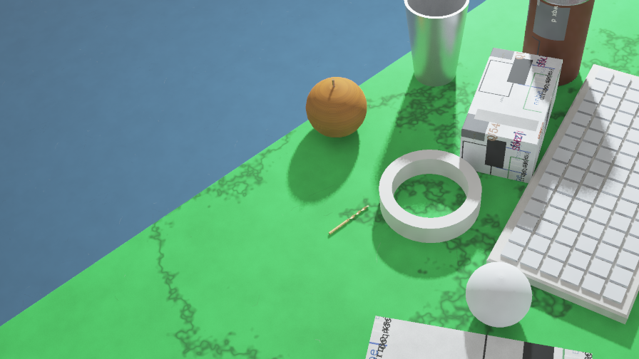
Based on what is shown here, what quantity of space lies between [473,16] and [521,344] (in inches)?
18.26

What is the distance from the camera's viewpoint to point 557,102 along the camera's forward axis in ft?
2.72

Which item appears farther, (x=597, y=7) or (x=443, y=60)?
(x=597, y=7)

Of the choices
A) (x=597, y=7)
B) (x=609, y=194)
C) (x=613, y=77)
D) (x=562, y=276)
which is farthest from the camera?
(x=597, y=7)

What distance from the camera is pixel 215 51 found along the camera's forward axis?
2.00 m

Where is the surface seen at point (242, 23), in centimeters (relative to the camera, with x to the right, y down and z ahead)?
(-21.6, -43.5, 206.8)

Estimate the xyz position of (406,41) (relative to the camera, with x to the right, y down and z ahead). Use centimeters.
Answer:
(22.8, -36.3, 194.8)

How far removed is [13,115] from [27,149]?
14.8cm

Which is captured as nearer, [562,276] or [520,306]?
[520,306]

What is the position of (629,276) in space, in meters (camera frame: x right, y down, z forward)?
(0.277, 0.087, 0.661)

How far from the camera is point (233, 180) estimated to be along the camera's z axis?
80.4 centimetres

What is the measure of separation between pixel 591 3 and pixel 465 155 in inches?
8.02

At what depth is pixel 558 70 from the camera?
2.548 ft

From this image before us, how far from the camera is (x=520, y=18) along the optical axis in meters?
0.93

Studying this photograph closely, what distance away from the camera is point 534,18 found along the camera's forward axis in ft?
2.59

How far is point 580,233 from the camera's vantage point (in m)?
0.70

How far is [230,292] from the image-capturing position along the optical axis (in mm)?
713

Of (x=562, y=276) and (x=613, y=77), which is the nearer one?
(x=562, y=276)

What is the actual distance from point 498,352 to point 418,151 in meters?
0.23

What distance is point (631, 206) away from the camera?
709mm

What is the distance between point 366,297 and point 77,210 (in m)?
1.16

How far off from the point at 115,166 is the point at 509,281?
1.32m

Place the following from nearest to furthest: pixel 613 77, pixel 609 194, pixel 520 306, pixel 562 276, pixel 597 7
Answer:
1. pixel 520 306
2. pixel 562 276
3. pixel 609 194
4. pixel 613 77
5. pixel 597 7
